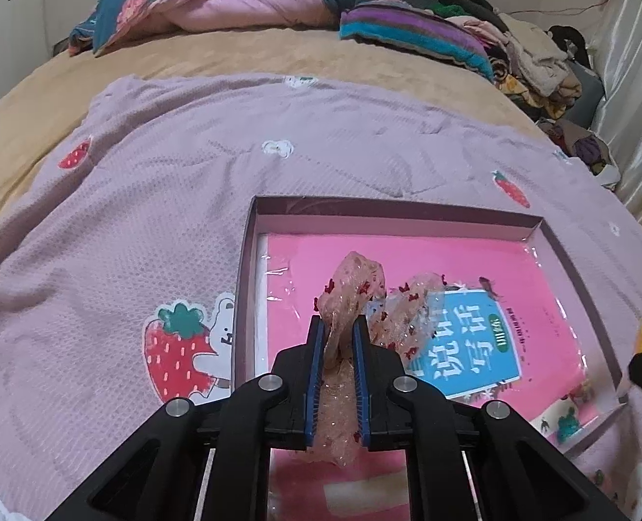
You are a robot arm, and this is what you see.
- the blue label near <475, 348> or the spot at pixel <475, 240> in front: The blue label near <475, 348>
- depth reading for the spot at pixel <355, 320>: 113 millimeters
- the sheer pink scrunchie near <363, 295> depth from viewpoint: 122 millimeters
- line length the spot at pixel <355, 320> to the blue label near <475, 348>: 138 millimeters
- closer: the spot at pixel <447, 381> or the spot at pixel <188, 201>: The spot at pixel <447, 381>
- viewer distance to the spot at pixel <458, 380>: 181 millimeters
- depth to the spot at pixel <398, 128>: 381 millimeters
